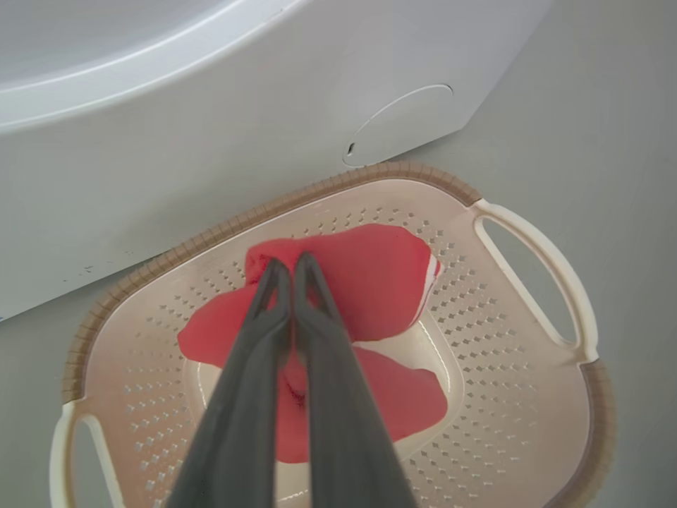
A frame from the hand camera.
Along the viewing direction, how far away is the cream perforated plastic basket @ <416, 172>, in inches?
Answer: 10.0 inches
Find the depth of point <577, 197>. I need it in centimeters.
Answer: 43.3 centimeters
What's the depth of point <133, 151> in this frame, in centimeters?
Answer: 20.3 centimeters
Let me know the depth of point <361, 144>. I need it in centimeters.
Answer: 32.4 centimeters
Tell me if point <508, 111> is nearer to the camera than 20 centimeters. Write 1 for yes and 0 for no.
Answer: 0
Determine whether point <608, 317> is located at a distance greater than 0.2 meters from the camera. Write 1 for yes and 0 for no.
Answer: 1
